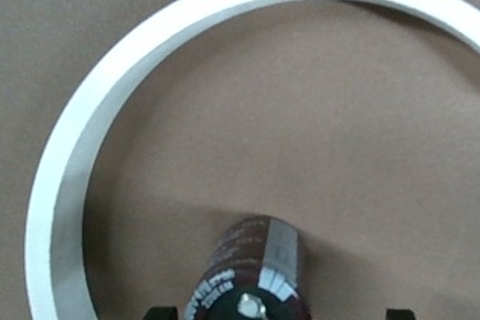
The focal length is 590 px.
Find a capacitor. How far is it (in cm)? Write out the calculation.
Location: (246, 316)
Edge pixels: (191, 300), (304, 300)
Size in pixels = 304 - 191 = 113 px
Actual size ≈ 2.6 cm
Distance = focal length * actual size / size in pixels = 590 * 2.6 / 113 = 13.6 cm
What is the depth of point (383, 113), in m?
0.176
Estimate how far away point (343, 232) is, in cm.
18.0
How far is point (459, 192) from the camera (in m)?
0.180
